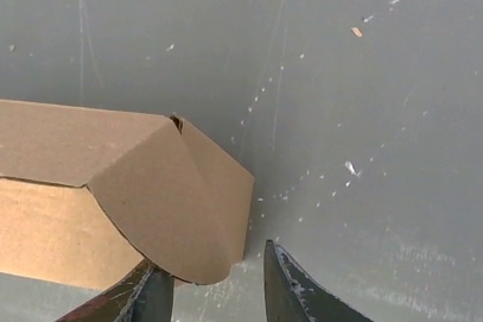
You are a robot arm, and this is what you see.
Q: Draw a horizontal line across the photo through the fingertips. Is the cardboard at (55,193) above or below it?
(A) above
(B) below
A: A
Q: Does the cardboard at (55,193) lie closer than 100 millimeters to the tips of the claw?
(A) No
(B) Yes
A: B
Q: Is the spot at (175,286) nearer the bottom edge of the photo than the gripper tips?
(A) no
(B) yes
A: B
